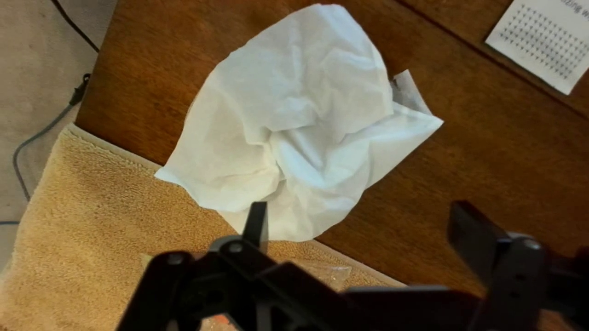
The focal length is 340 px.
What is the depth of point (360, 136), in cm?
21.0
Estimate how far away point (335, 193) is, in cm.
20.8
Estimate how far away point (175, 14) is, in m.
0.222
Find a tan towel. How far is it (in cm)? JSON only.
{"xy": [106, 215], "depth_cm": 27.4}
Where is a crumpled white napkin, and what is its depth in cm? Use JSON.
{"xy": [299, 133], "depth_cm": 20.8}
